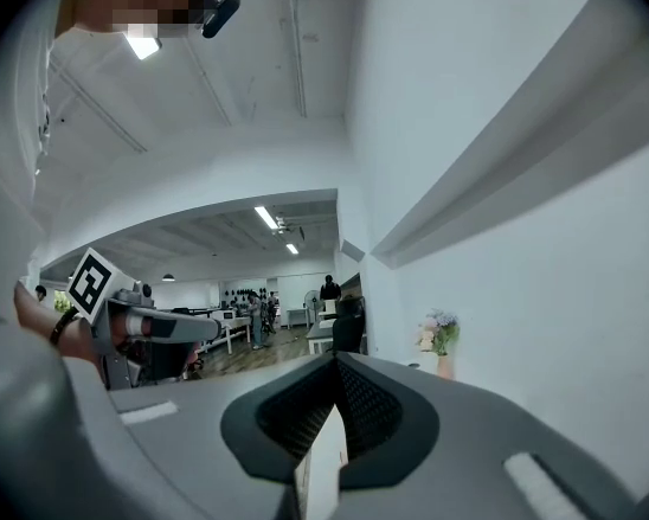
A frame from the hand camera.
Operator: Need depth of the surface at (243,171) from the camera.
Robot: Approx. 170 cm.
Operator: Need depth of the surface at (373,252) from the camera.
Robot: Approx. 135 cm.
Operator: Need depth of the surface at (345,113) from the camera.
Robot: Approx. 165 cm.
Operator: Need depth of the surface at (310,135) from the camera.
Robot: Approx. 175 cm.
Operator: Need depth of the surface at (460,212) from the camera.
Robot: Approx. 55 cm.
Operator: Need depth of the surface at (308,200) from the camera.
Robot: Approx. 181 cm.
